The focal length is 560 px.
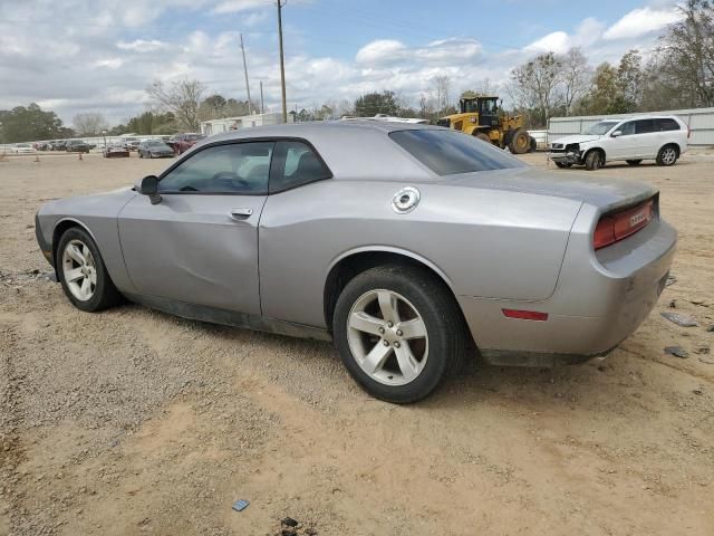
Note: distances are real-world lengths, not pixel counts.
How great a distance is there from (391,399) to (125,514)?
136 centimetres

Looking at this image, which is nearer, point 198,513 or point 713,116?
point 198,513

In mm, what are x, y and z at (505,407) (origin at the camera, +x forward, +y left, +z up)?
(2998, -793, -740)

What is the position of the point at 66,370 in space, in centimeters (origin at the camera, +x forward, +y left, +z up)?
(353, 182, -64)

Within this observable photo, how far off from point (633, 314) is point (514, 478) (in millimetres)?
922

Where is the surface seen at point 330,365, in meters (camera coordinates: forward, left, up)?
(3.54, 0.17, -0.61)

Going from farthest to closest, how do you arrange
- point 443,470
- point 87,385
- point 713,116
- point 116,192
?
point 713,116
point 116,192
point 87,385
point 443,470

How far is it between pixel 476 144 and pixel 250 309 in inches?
73.4

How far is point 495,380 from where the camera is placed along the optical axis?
3.29 metres

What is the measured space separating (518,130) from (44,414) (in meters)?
26.2

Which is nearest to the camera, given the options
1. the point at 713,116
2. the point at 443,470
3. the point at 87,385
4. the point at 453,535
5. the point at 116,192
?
the point at 453,535

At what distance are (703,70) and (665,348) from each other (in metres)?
46.2

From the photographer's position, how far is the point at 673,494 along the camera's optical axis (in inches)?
89.5

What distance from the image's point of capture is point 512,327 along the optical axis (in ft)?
8.50

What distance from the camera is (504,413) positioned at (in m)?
2.93

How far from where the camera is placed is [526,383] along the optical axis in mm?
3238

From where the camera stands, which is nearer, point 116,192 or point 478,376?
point 478,376

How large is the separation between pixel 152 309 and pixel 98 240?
71cm

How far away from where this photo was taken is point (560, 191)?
263 centimetres

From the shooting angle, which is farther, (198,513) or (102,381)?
(102,381)

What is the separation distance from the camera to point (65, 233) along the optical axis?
14.8ft

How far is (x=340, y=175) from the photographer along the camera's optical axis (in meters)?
3.11

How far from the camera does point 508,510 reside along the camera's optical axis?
222 centimetres
